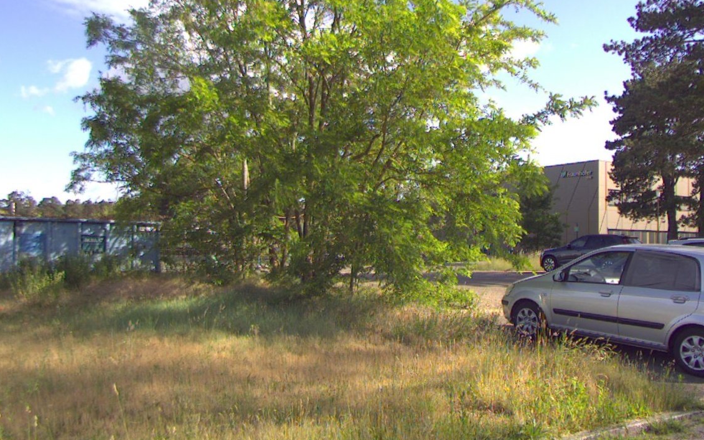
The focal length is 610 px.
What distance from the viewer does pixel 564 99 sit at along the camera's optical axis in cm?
1130

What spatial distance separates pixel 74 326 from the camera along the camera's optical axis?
909 cm

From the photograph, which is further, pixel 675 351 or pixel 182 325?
pixel 182 325

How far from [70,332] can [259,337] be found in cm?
272

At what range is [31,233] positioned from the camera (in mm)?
16009

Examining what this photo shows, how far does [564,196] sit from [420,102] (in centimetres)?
6072

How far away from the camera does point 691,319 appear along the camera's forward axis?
7.29 metres

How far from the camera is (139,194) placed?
13.6 m

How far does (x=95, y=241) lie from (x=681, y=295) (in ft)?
48.0

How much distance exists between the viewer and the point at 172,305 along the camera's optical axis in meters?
10.4

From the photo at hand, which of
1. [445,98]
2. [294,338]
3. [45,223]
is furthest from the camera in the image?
[45,223]

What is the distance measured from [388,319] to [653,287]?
388 cm

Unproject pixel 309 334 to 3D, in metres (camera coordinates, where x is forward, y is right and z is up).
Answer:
(8.76, -0.61, -1.58)

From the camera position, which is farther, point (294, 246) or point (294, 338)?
point (294, 246)

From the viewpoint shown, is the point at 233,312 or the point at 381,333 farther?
the point at 233,312

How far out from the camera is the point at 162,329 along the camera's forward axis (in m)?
8.69

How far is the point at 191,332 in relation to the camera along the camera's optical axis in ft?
28.5

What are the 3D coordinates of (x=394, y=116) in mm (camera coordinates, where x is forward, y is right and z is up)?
(9803, 677, 1579)

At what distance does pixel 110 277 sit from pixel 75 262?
98 cm

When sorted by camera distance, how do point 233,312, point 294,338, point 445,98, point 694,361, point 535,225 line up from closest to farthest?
point 694,361
point 294,338
point 233,312
point 445,98
point 535,225

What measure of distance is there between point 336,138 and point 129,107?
5830 mm

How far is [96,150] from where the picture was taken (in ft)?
47.0

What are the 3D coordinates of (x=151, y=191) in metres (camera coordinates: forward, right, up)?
(13.90, -4.55, 0.62)
